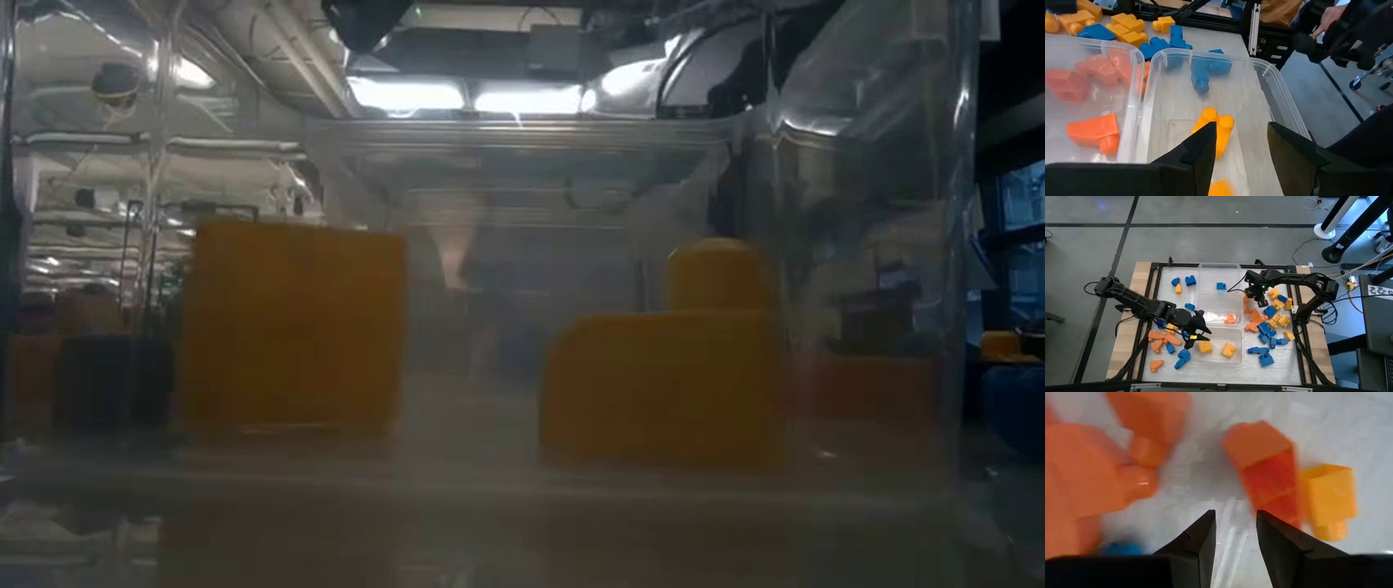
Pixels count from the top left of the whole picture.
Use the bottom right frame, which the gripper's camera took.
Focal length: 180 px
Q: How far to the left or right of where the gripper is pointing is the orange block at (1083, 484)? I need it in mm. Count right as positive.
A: -108
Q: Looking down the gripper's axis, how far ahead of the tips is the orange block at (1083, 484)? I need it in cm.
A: 2.3
